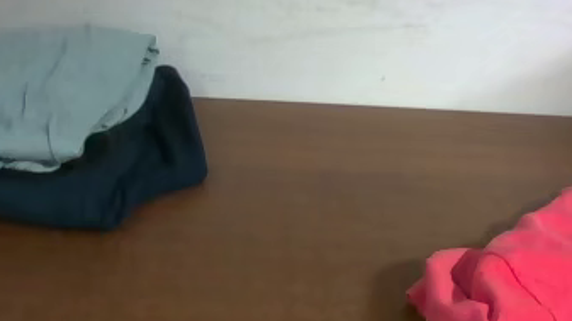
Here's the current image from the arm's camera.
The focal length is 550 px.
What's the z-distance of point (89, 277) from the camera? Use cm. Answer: 35.4 centimeters.
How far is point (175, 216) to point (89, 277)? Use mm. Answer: 86 millimeters.
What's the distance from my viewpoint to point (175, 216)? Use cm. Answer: 42.0 centimeters.
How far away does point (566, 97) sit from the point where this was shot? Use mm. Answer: 641 millimeters.
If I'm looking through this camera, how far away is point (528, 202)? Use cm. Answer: 47.7 centimeters.
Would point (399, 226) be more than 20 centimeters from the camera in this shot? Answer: Yes.
